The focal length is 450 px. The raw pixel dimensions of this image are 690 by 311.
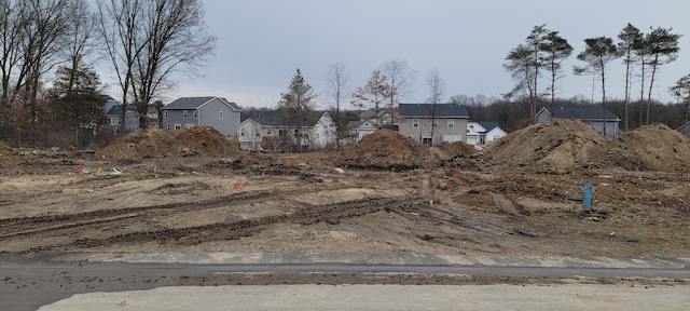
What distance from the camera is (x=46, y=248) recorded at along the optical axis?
26.3ft

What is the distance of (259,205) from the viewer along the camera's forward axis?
12133 millimetres

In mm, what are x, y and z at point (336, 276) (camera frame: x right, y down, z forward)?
(-114, 1716, 6418)

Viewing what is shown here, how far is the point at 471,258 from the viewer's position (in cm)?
784

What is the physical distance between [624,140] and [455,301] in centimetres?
2553

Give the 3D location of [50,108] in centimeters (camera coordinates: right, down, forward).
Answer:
(-2718, -432, 4181)

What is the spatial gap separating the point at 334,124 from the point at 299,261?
135 ft

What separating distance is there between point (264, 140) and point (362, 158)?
73.8 ft

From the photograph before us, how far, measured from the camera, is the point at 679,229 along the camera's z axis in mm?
10805

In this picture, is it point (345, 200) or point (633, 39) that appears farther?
point (633, 39)

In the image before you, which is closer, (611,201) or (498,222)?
(498,222)

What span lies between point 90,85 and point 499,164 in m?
39.7

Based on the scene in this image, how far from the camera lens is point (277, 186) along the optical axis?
15438 mm

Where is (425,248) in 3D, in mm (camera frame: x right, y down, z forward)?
(1527, 1773, 8625)

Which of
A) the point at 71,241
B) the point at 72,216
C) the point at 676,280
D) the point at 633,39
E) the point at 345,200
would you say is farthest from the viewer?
the point at 633,39

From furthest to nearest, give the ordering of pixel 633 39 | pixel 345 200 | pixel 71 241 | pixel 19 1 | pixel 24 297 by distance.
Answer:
1. pixel 633 39
2. pixel 19 1
3. pixel 345 200
4. pixel 71 241
5. pixel 24 297

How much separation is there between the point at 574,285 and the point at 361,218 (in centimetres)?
585

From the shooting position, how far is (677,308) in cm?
523

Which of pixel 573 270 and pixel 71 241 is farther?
pixel 71 241

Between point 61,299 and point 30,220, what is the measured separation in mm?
5907

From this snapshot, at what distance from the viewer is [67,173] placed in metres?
18.0

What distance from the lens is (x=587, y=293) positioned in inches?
228

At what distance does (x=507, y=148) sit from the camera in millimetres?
30219
